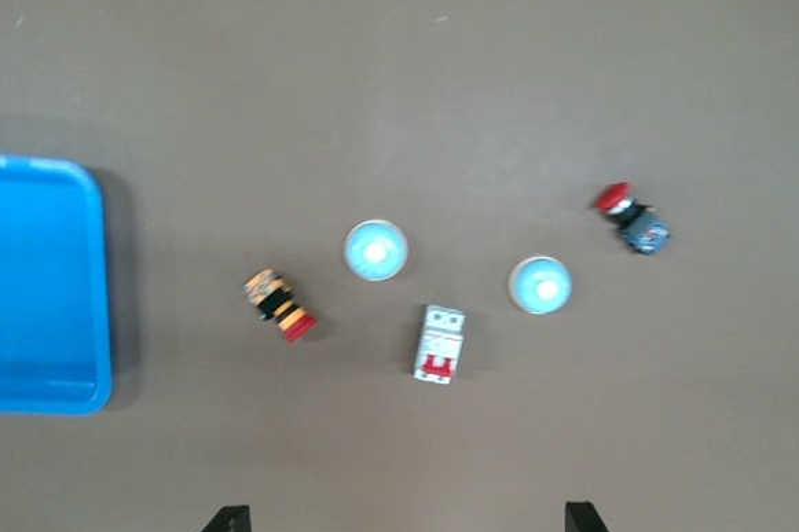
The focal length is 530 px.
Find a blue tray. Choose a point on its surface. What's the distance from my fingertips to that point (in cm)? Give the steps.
Where the fingertips would meet: pixel (408, 513), depth ≈ 16.4 cm
Blue tray: pixel (52, 268), depth ≈ 55.8 cm
Ahead = object depth − fingertip depth = 55.8 − 16.4 = 39.4 cm
Right of the fingertips ≈ -40.2 cm
Down from the fingertips ≈ -11.4 cm
Total distance = √(ahead² + right² + down²) = √(39.4² + (-40.2)² + (-11.4)²) = 57.4 cm
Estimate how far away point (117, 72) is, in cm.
52.4
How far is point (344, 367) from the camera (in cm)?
60.1
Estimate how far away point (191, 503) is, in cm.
62.8
